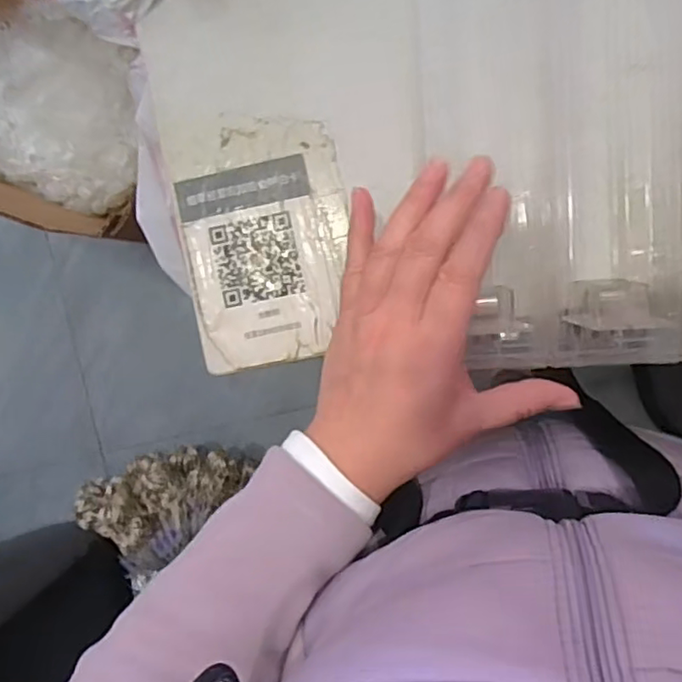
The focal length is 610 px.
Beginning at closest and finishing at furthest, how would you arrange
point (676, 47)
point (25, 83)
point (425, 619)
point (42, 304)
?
point (425, 619) → point (676, 47) → point (25, 83) → point (42, 304)

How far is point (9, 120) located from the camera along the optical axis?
2.659ft

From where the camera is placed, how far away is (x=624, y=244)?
33.7 cm

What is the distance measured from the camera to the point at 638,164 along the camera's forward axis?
334mm

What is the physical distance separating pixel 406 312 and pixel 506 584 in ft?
0.401

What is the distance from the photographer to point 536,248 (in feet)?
1.109

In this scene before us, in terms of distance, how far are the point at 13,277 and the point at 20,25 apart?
0.642 m

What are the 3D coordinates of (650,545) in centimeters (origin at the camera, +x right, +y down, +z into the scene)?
(12.1, 8.0, 24.0)

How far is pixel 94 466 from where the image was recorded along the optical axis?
4.124 feet

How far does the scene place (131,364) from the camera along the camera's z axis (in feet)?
4.149

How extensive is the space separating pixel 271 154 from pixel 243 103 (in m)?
0.033

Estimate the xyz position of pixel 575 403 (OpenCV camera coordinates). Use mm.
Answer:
(114, 30, 299)

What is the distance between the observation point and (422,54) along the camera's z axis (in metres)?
0.340

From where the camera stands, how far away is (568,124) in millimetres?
335

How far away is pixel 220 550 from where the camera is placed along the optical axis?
0.302 m

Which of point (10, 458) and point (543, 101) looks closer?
point (543, 101)

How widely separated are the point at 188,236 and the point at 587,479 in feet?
0.857

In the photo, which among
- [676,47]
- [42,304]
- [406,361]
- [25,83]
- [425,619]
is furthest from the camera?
[42,304]

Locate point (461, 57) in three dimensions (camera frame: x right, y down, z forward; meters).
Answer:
(0.067, -0.156, 0.338)

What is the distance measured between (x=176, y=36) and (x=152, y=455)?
100.7 cm

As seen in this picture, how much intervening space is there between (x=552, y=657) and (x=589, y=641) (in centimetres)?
1.4

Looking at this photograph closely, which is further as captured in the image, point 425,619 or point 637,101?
point 637,101

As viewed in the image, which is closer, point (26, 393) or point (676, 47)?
point (676, 47)
